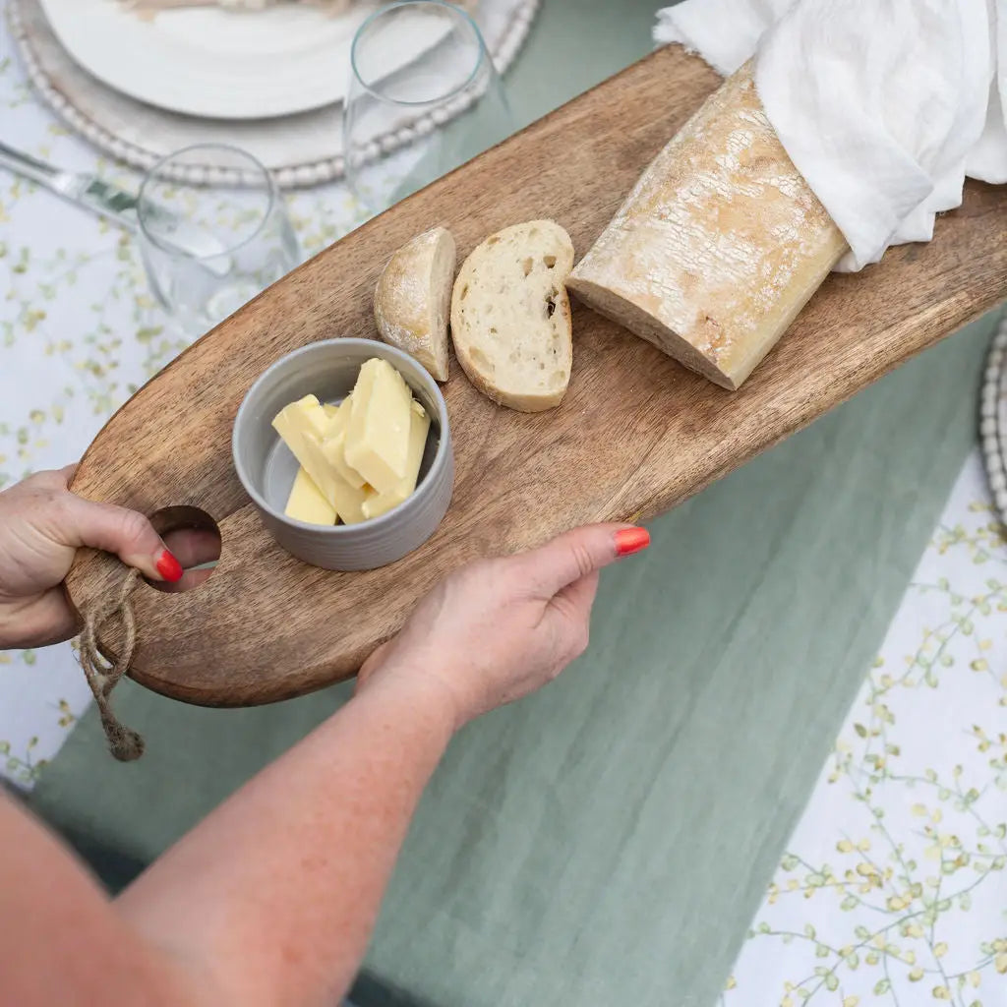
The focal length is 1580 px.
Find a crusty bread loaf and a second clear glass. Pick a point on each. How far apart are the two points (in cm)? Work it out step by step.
Crusty bread loaf: at (714, 243), depth: about 64.8 cm
Second clear glass: at (211, 233), depth: about 82.6 cm
Difference in the image plane: about 24.2 cm
Depth difference = 82.6 - 64.8 = 17.8 cm
Total distance = sqrt(difference in the image plane^2 + depth difference^2) = sqrt(24.2^2 + 17.8^2) = 30.0 cm
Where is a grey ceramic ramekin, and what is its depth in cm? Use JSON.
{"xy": [280, 464], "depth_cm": 65.8}
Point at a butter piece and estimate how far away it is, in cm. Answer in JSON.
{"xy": [380, 425], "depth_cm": 60.3}
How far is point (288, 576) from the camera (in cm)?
64.3
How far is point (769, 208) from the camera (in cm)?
65.3
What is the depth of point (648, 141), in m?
0.723
